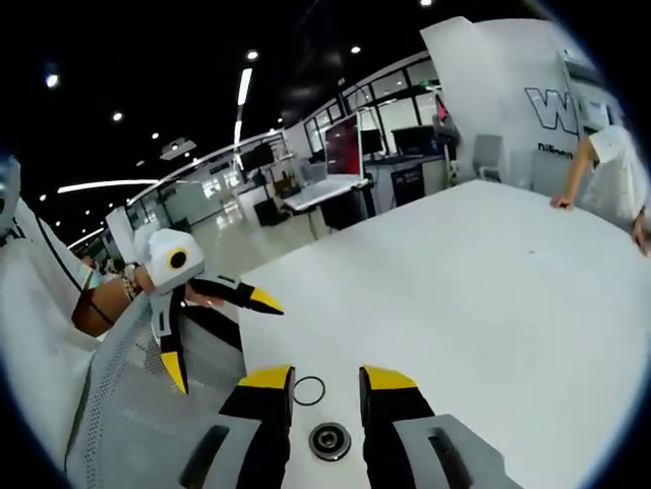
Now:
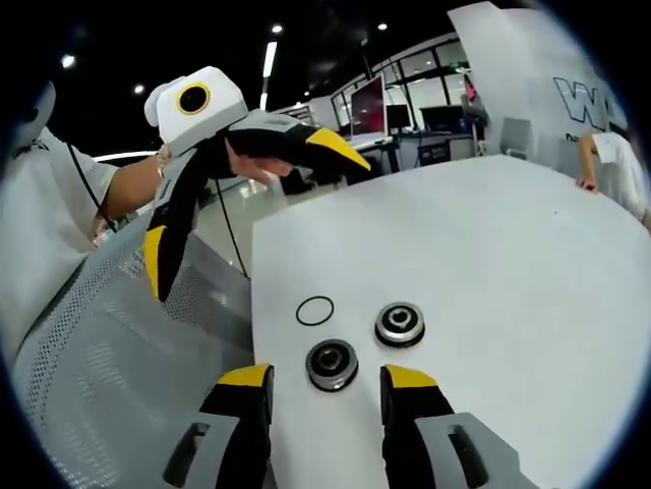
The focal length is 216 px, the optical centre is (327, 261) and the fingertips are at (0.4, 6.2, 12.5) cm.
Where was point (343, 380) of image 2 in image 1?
[341, 453]
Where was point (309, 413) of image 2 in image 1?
[317, 477]
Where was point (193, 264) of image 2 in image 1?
[189, 347]
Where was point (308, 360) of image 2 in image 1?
[310, 439]
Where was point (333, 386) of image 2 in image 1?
[333, 458]
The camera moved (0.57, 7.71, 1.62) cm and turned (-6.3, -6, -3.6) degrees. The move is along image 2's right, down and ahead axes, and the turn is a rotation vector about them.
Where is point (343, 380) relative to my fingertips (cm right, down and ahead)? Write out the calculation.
Match in image 1: (341, 453)
Lens distortion: too large to triangulate
Estimated depth ~ 14.2 cm
Right of the camera ~ 1.2 cm
Down from the camera ~ 8.8 cm
From the fingertips = (right, down, depth) - fingertips = (1.2, 8.8, 14.2) - (0.4, 6.2, 12.5) = (0.8, 2.6, 1.7) cm
Would the fingertips close on that exact spot? no
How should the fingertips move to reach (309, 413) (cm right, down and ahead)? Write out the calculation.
Match in image 1: (317, 477)
Lens distortion: too large to triangulate
Estimated depth ~ 13.7 cm
Right of the camera ~ -1.4 cm
Down from the camera ~ 11.7 cm
From the fingertips = (right, down, depth) - fingertips = (-1.4, 11.7, 13.7) - (0.4, 6.2, 12.5) = (-1.8, 5.5, 1.2) cm
Would the fingertips close on that exact spot? no
